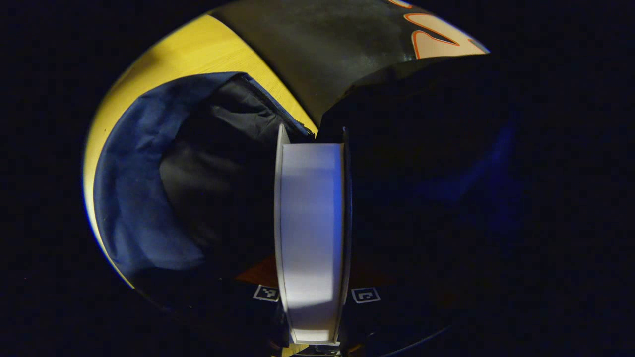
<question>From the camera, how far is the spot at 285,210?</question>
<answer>The depth of the spot at 285,210 is 63 mm.</answer>
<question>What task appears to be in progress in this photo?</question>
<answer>The gripper appears to be handling a pale, upright object that resembles a book, although the darkness makes the wider purpose unclear.</answer>
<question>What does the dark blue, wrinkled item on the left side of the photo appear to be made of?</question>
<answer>It appears to be made of fabric.</answer>
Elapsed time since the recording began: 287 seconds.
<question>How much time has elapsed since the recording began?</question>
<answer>A total of 287 seconds has elapsed since the recording began.</answer>
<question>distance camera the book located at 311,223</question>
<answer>Looking through the camera, the book located at 311,223 is about 63 mm away.</answer>
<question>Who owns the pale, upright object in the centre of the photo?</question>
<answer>The photo does not show who owns that object, so this cannot be determined.</answer>
